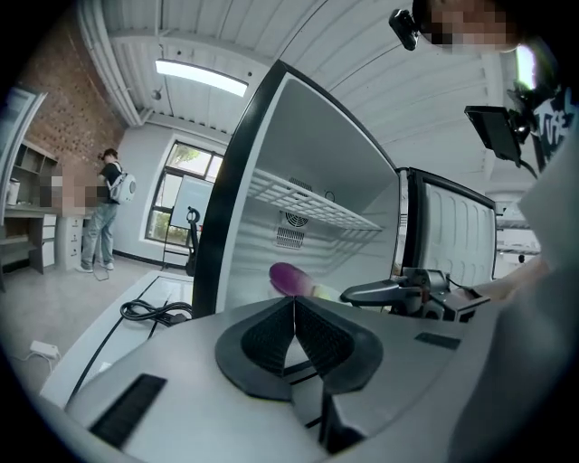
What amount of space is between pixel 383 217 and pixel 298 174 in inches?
10.73

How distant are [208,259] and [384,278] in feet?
1.277

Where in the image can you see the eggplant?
(291,278)

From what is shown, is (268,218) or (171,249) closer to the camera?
(268,218)

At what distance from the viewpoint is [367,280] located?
0.344 metres

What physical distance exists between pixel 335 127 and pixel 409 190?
25.9cm

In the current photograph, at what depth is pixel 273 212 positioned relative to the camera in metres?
0.354

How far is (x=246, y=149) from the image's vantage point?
0.376ft

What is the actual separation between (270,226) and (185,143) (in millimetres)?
3641

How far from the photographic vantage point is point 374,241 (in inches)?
13.81

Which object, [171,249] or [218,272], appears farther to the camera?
[171,249]

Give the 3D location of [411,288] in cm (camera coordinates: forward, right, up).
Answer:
(13.9, 16.0, -7.7)

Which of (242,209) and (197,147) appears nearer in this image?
(242,209)

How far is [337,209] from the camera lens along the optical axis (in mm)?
238

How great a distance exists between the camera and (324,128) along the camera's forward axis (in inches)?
8.87

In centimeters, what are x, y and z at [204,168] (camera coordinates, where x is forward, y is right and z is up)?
(262.8, -193.9, 140.2)

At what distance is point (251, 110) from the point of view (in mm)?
114

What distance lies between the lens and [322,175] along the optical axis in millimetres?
386
